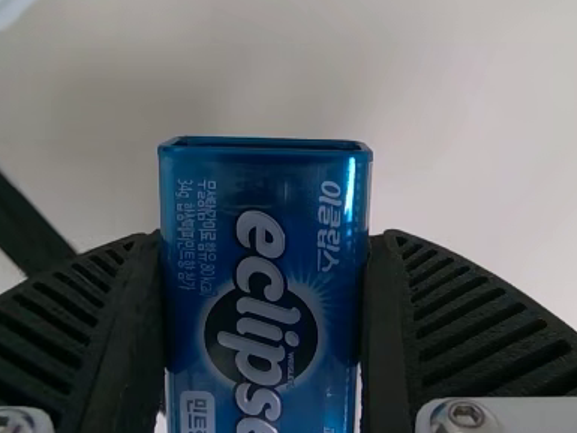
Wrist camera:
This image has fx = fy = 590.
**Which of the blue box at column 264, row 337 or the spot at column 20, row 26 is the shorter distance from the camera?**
The blue box at column 264, row 337.

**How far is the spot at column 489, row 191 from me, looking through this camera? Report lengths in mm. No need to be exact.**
186 mm.

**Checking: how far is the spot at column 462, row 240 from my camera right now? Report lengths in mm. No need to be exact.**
189 mm.

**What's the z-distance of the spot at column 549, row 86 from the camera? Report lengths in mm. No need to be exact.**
180 mm.

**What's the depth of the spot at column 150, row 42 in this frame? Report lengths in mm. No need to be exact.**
180 mm.

